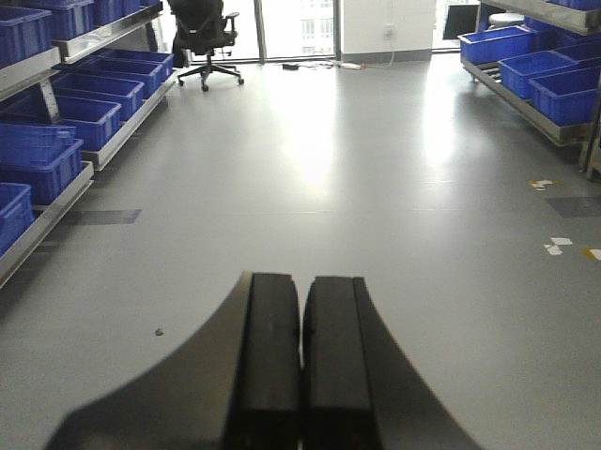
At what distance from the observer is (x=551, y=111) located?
233.6 centimetres

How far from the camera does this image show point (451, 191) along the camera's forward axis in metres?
2.222

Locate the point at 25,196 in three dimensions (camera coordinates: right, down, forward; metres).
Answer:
(-0.974, -0.031, 1.735)

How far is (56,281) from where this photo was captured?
176.5 cm

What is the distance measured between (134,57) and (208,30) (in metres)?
0.689

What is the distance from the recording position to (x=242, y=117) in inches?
133.82

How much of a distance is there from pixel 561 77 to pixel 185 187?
6.840 ft

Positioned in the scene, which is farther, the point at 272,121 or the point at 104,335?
the point at 272,121

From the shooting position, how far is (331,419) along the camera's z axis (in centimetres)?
7.6

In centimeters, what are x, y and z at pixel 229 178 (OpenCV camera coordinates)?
(-32.0, -14.0, 248.0)

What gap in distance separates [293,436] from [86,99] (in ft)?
9.070

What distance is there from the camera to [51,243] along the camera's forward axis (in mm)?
2008

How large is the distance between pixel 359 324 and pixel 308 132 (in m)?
2.996

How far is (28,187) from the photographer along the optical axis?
173.6cm

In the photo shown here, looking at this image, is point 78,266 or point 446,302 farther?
point 78,266

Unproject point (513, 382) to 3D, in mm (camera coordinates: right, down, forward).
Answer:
(605, 481, 1270)

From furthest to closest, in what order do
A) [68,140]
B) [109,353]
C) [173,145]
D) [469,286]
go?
[173,145] → [68,140] → [469,286] → [109,353]

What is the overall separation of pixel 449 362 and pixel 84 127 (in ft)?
6.315

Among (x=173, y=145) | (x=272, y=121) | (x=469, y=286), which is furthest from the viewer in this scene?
(x=272, y=121)

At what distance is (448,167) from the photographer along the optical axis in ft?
8.063

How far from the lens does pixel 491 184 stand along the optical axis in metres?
2.265

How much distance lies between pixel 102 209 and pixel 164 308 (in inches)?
34.69

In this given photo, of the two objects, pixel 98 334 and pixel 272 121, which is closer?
pixel 98 334
